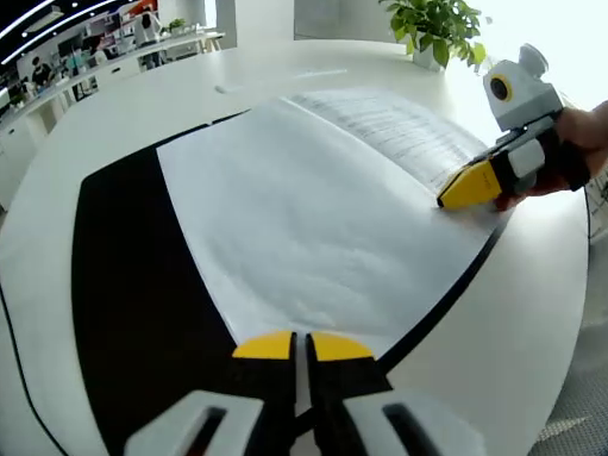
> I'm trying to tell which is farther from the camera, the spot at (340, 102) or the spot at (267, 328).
the spot at (340, 102)
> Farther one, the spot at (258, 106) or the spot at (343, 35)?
the spot at (343, 35)
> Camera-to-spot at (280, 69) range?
482 mm
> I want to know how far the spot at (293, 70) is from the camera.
473 mm
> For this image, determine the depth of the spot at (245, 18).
1906 mm
